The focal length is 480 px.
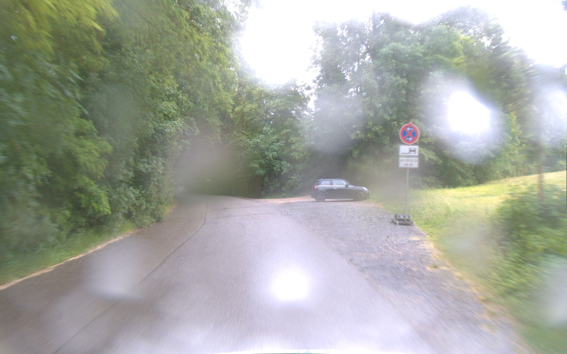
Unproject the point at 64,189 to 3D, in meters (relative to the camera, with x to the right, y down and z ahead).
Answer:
(-5.88, 0.39, 12.51)

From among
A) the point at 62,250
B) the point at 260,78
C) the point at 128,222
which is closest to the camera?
the point at 62,250

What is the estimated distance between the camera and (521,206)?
9234 mm

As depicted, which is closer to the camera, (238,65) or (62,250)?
(62,250)

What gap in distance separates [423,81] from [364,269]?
31968mm

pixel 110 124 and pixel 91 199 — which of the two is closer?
pixel 91 199

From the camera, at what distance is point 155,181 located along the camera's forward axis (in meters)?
16.8

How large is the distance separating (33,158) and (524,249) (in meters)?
8.76

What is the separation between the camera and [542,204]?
896cm

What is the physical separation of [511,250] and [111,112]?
12137 millimetres

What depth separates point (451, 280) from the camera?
7.13 metres

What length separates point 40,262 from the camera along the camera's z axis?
9473 mm

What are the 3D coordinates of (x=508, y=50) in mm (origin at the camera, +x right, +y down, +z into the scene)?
(4123, -2208, 8910)

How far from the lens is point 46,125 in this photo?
777 centimetres

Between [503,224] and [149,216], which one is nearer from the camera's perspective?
[503,224]

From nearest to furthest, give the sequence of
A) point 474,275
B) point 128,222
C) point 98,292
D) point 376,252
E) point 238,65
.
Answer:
point 98,292
point 474,275
point 376,252
point 128,222
point 238,65

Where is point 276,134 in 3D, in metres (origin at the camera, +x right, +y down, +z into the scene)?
(-1.16, -3.62, 46.12)

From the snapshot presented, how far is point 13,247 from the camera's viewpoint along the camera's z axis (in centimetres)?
769

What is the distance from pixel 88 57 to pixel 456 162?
28.0 m

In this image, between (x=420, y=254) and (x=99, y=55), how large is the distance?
1466cm

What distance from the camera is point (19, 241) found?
7770 mm

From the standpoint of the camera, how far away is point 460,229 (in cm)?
1082

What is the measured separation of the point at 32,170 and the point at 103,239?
4559mm
